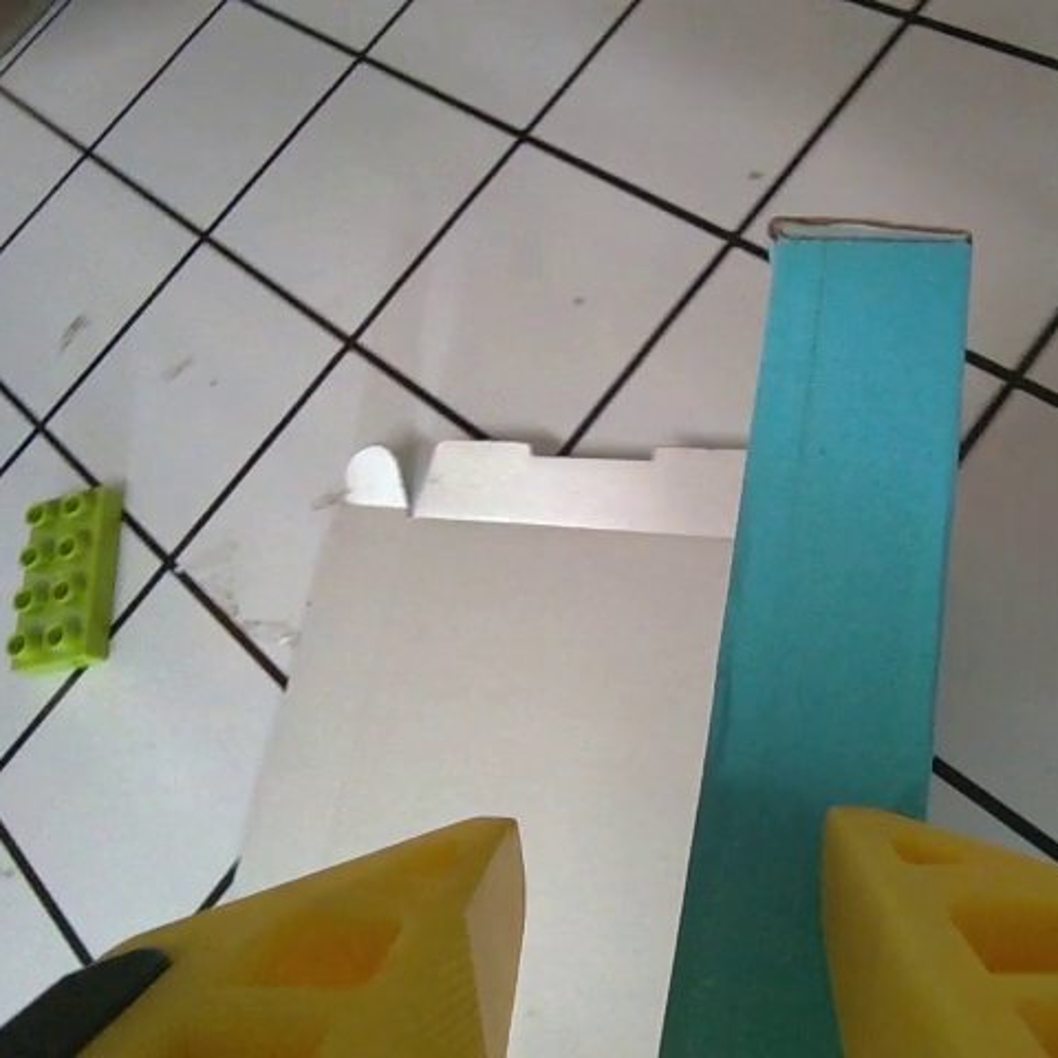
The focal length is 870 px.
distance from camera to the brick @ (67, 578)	30 centimetres
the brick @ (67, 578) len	7 centimetres
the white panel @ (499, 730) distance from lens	25 centimetres
